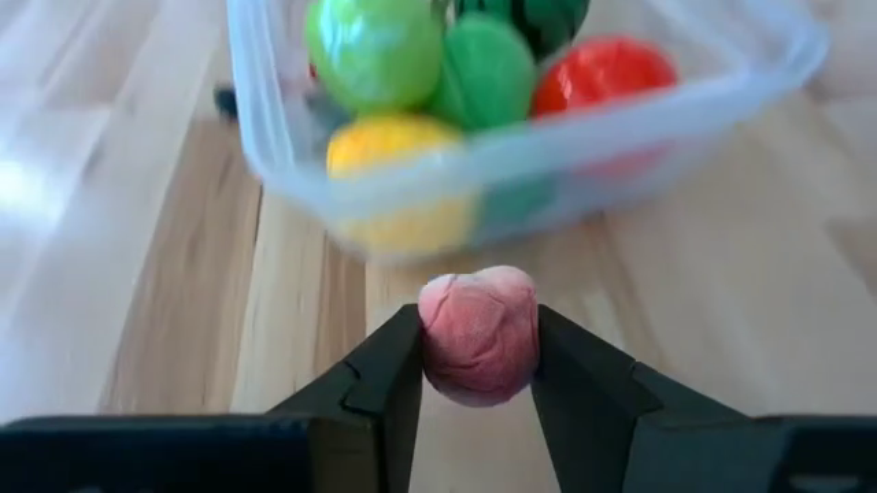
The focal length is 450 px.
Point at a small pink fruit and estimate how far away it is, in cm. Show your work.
Position in the image: (477, 336)
Edges: (474, 272), (488, 406)
Span in pixels = √((488 - 474)² + (406 - 272)²) = 135 px
Actual span ≈ 2.9 cm
Depth = focal length × actual span / span in pixels = 450 × 2.9 / 135 = 9.7 cm
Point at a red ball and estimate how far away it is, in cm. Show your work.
Position in the image: (600, 73)
Edges: (536, 92), (660, 53)
Span in pixels = √((660 - 536)² + (92 - 53)²) = 130 px
Actual span ≈ 4.7 cm
Depth = focal length × actual span / span in pixels = 450 × 4.7 / 130 = 16.3 cm
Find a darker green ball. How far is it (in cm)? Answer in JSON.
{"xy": [483, 71], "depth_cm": 15.8}
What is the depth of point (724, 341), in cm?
14.9
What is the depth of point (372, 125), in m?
0.15
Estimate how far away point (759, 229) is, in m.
0.17
